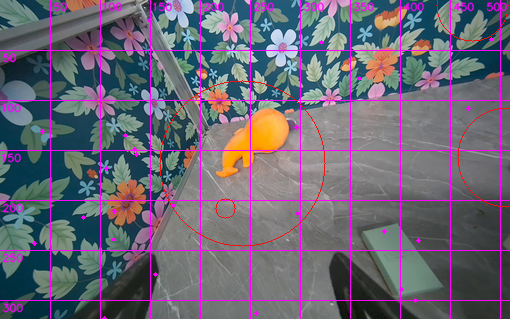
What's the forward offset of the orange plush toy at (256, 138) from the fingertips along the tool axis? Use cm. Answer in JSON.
{"result_cm": 37}
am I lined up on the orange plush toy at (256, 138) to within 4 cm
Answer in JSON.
{"result": false}
